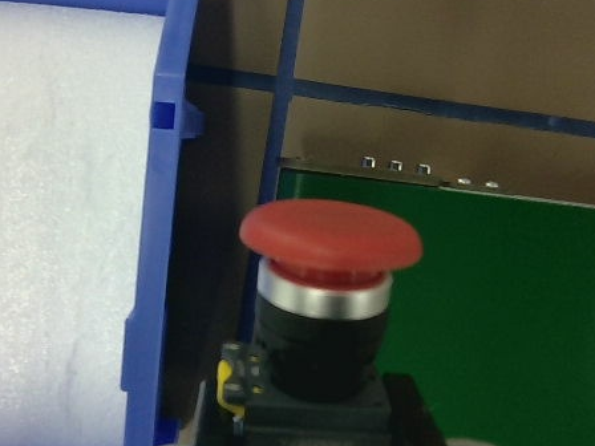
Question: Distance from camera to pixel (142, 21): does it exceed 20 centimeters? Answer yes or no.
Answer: Yes

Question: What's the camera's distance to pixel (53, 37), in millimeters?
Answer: It's 324 millimeters away.

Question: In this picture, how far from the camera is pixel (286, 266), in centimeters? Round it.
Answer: The depth is 13 centimeters.

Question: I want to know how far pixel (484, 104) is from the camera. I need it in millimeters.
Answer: It's 379 millimeters away.

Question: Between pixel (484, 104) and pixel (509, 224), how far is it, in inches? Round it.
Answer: Around 4 inches, point to point.

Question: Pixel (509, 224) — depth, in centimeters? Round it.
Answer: Pixel (509, 224) sits about 32 centimeters away.

